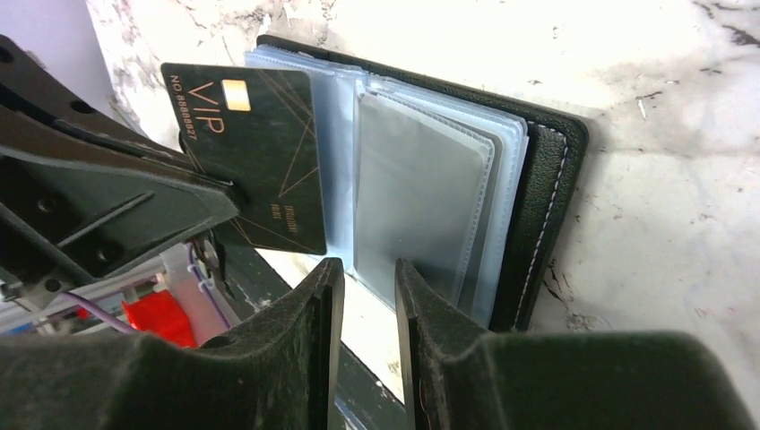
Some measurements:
Input: So is the dark credit card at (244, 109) left of the fingers, or right of them?
Output: left
Input: Compute the depth of the dark credit card in camera coordinates. I need it in cm. Number only.
Output: 13.8
